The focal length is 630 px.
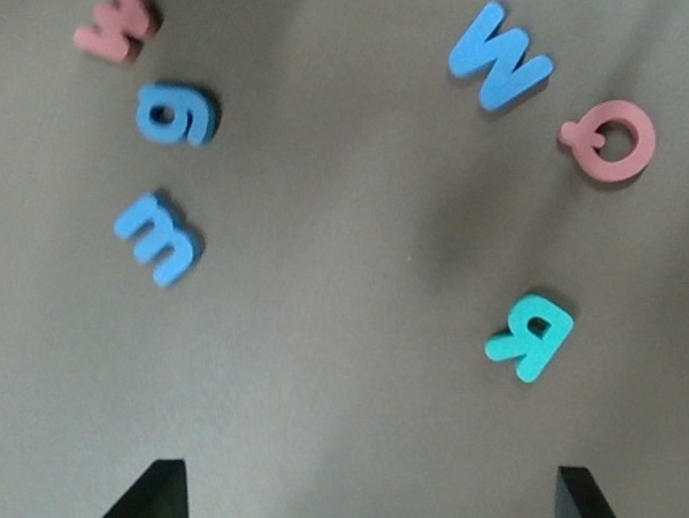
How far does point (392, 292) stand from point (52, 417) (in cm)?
17.2

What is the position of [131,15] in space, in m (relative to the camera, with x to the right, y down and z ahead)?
(-0.091, -0.105, 0.281)

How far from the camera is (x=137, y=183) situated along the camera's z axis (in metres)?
0.292

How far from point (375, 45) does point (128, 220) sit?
133 millimetres

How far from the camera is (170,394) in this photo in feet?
0.973

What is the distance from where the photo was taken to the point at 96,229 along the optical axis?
29.8 centimetres

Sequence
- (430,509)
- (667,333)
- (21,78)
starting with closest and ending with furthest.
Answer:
(667,333) → (430,509) → (21,78)

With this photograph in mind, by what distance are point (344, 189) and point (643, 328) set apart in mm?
142

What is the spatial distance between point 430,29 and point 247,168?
0.326ft

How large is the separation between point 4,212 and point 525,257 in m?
0.239

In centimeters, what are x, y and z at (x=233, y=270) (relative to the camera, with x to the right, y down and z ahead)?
(-4.9, 0.5, 28.7)

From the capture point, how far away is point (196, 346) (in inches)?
11.52

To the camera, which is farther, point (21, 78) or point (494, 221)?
point (21, 78)

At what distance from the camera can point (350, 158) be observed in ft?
0.899

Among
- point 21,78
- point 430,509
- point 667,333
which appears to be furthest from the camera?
point 21,78

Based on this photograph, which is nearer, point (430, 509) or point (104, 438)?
point (430, 509)

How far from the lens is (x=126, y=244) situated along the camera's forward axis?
0.295 meters

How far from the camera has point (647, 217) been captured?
0.826 ft

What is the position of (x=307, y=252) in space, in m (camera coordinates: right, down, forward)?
(-0.016, -0.003, 0.280)

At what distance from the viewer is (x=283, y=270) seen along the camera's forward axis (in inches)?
11.13

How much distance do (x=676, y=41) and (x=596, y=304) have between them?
4.51 inches

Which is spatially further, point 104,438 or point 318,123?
point 104,438

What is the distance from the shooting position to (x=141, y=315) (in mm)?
296
